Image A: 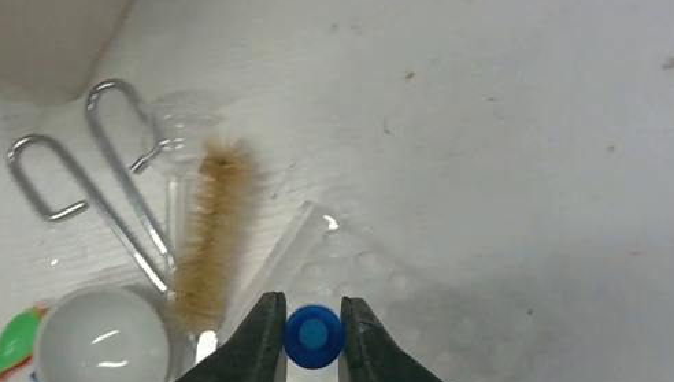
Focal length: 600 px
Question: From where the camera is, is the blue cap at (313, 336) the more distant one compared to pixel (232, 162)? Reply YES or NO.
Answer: NO

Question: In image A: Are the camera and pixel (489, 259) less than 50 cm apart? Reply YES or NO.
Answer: YES

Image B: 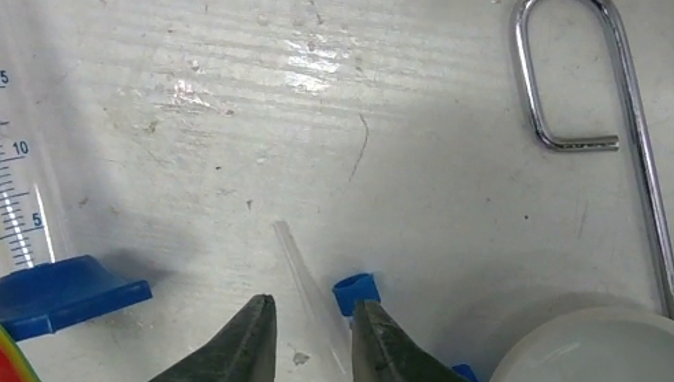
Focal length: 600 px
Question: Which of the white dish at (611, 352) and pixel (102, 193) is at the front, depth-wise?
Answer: The white dish at (611, 352)

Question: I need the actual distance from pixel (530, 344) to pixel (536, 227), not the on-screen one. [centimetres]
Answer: 3.6 cm

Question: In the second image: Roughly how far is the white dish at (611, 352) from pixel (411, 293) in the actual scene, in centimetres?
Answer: 5.8 cm

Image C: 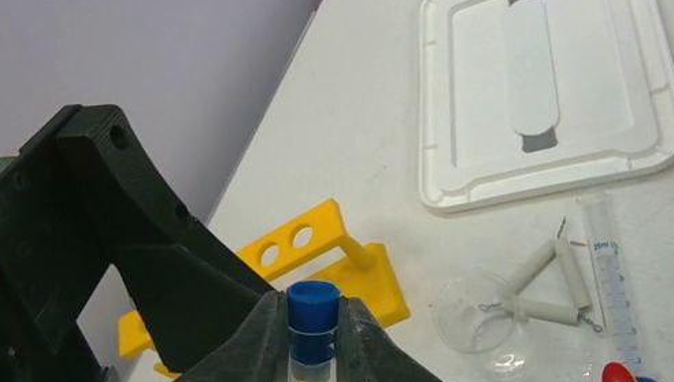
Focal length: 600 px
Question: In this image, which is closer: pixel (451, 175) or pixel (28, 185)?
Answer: Pixel (28, 185)

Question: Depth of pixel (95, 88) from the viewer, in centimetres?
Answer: 61.0 cm

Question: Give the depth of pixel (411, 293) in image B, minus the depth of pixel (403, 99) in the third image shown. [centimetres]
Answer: -44.5 cm

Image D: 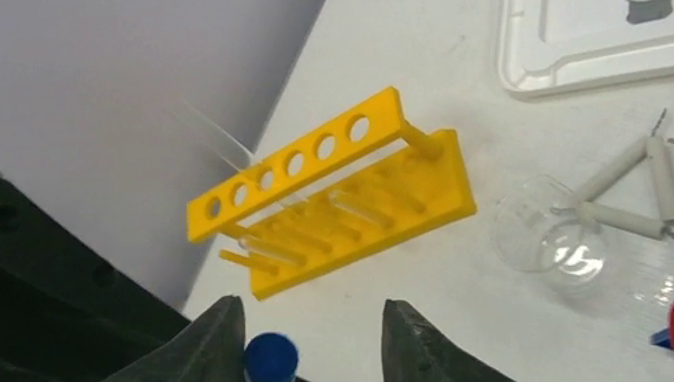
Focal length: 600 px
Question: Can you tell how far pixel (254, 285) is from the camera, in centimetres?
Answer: 57.7 cm

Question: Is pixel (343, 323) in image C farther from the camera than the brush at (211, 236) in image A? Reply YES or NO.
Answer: NO

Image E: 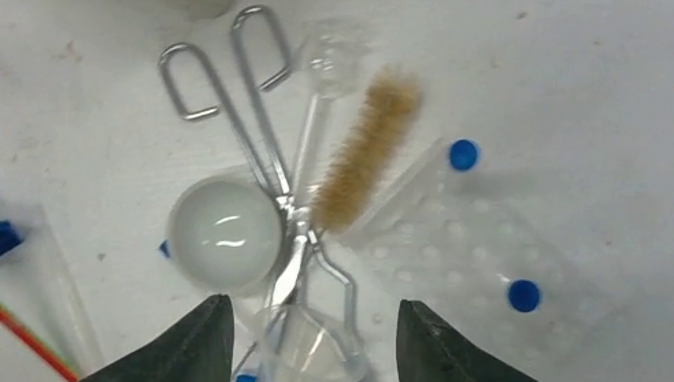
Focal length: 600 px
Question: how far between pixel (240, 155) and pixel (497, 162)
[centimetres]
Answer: 14.7 cm

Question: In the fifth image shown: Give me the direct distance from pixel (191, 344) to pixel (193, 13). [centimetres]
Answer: 27.7 cm

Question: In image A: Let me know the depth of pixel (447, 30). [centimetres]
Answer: 31.0 cm

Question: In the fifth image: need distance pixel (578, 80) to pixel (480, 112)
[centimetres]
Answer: 5.5 cm

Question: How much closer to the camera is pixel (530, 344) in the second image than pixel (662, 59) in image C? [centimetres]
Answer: 34.1 cm

